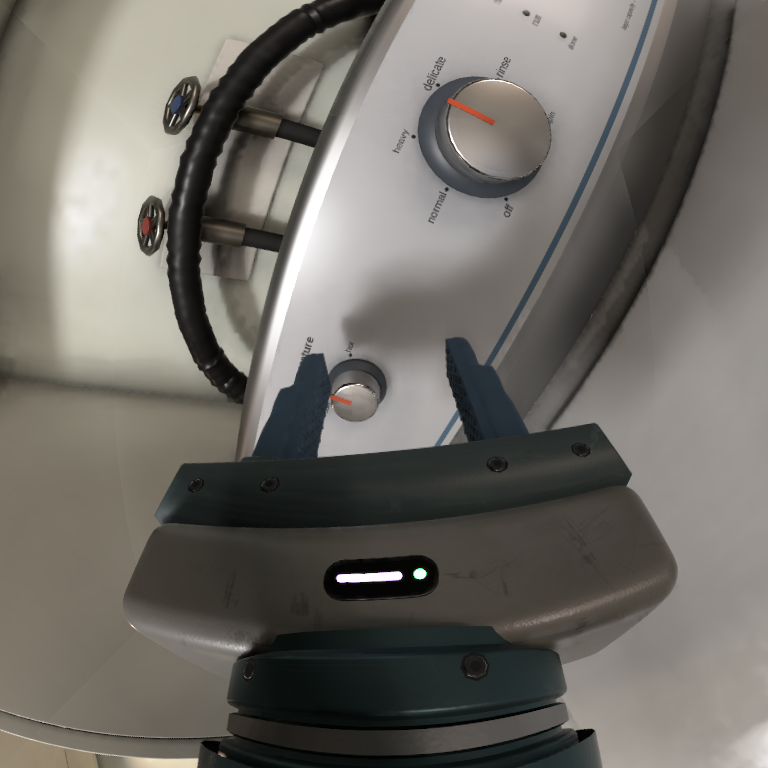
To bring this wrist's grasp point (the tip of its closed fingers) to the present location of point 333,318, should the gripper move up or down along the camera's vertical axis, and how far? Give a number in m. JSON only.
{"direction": "up", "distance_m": 0.028}

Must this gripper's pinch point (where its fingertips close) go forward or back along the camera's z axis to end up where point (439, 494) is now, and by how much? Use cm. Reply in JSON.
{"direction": "back", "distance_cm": 9.8}

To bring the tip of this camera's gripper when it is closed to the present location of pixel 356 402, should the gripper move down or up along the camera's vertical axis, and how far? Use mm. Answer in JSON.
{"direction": "down", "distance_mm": 21}

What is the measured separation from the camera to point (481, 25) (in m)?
0.104

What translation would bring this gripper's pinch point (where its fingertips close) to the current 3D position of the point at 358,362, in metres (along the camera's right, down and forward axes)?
(-0.016, -0.003, 0.042)

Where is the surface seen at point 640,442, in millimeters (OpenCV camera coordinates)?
(147, 34, 157)

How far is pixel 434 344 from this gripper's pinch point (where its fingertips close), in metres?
0.052

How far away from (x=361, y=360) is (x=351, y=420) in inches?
1.45

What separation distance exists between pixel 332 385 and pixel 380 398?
0.102 ft

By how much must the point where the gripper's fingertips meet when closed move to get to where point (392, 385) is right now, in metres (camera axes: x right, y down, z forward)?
(0.004, 0.011, 0.056)

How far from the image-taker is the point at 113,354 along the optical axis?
31.7 centimetres

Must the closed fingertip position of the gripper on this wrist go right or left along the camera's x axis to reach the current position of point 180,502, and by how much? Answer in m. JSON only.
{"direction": "left", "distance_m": 0.050}

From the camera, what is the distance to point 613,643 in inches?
5.40

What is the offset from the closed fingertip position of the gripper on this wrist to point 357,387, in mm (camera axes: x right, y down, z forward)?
(-16, 12, 30)

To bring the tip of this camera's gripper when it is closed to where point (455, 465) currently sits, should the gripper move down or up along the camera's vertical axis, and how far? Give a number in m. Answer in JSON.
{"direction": "down", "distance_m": 0.027}

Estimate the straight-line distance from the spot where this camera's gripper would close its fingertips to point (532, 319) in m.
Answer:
0.101

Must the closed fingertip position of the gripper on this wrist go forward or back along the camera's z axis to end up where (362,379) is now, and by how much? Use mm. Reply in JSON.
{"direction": "forward", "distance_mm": 34}

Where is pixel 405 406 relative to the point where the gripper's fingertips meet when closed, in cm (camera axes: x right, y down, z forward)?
(1.3, 2.5, 6.5)

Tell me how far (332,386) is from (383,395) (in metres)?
0.033

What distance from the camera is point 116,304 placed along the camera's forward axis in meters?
0.288
